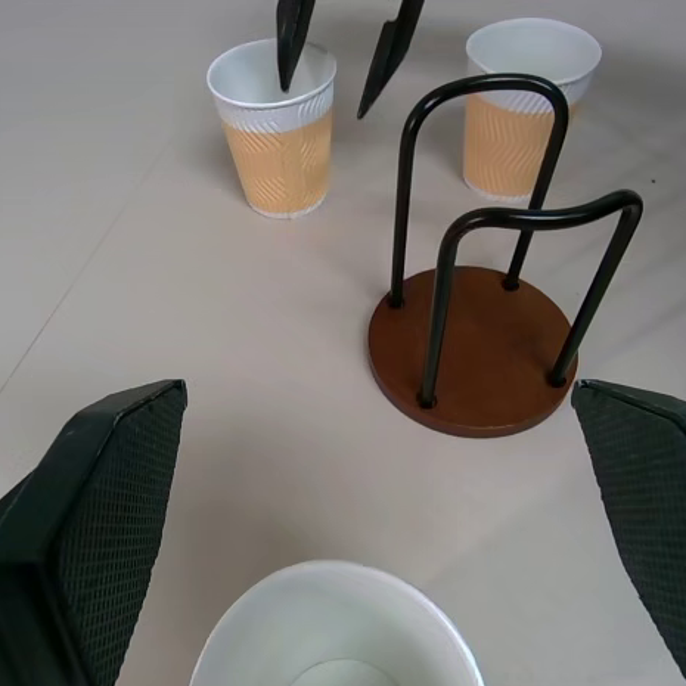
Quick question, how long is the tan-yellow paper cup at (278, 132) (millimetres)? Just the number. 103
the tan-yellow paper cup at (278, 132) how wide
Give it in millimetres. Just the number. 62
How far off is the tan-yellow paper cup at (278, 132) from whoever took this picture (millimetres)? Just the number. 323
